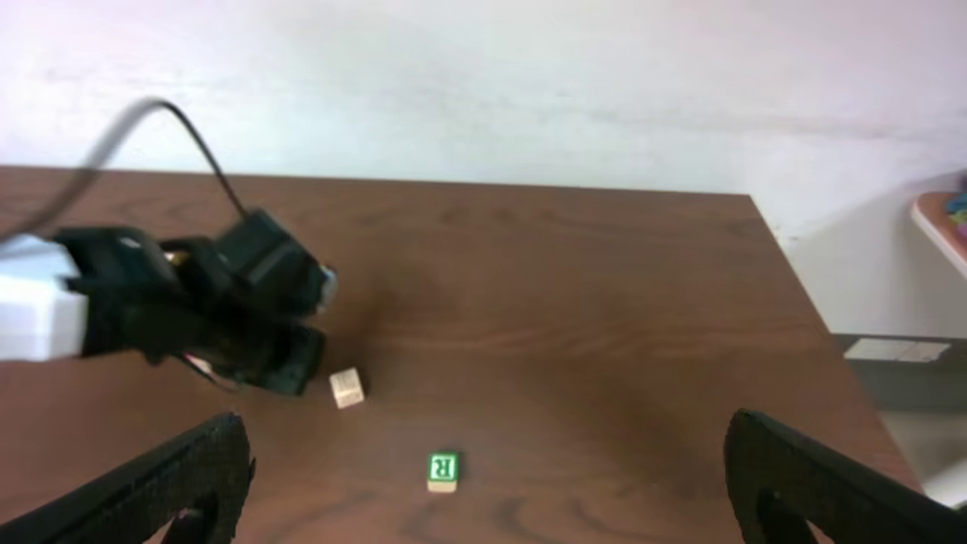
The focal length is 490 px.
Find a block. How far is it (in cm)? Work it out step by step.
Pixel: (444, 463)
Edge pixels: (443, 452), (443, 491)
Span in the image = 491 − 452 = 39 px
Actual span ≈ 3.9 cm
Depth = focal length × actual span / span in the image = 490 × 3.9 / 39 = 49.0 cm
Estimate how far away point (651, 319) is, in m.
0.689
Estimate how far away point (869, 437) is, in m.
0.586
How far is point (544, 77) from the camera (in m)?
0.747
